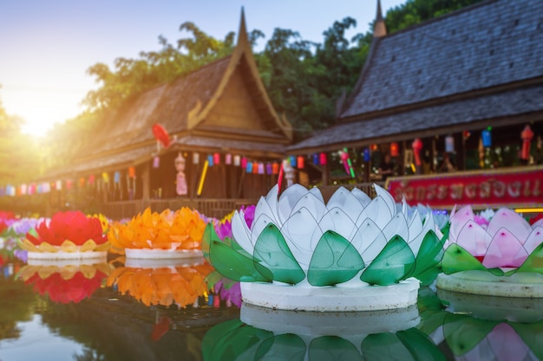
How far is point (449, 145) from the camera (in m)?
12.95
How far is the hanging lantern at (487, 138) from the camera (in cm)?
1226.6
